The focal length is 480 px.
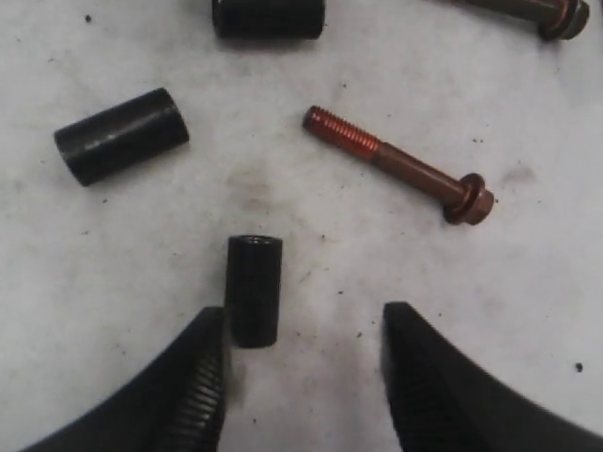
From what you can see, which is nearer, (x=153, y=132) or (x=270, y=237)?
(x=153, y=132)

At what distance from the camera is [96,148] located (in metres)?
0.13

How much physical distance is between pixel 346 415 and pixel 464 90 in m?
0.13

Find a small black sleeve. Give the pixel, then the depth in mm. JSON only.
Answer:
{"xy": [254, 291], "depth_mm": 147}

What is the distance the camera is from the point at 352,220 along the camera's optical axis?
0.17 metres

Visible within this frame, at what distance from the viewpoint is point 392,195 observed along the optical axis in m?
0.17

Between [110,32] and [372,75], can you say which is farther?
[372,75]

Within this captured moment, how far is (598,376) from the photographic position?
0.20 meters

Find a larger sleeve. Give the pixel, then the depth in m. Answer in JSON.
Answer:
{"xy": [122, 137], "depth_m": 0.133}

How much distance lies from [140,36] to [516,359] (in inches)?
7.07

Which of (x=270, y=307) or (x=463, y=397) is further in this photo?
(x=270, y=307)

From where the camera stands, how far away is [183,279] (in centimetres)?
15.5

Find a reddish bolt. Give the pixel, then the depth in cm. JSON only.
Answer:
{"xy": [401, 165], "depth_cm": 16.3}

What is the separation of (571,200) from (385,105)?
8.8cm

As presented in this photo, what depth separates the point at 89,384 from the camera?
150 millimetres

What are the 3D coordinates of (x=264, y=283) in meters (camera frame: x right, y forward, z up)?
(-0.011, 0.148, -0.018)

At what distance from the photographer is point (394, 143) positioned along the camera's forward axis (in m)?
0.17

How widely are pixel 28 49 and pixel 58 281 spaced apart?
68 mm

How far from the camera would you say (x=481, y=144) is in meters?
0.18

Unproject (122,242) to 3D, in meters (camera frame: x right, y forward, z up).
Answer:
(-0.055, 0.149, -0.005)
